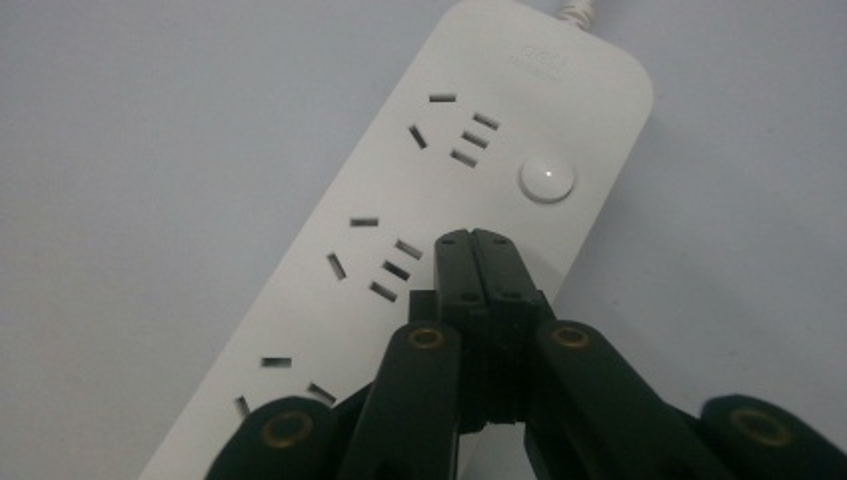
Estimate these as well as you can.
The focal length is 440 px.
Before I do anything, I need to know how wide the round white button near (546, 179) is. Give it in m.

Close to 0.014 meters.

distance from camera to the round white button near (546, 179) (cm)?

About 11.4 centimeters from the camera.

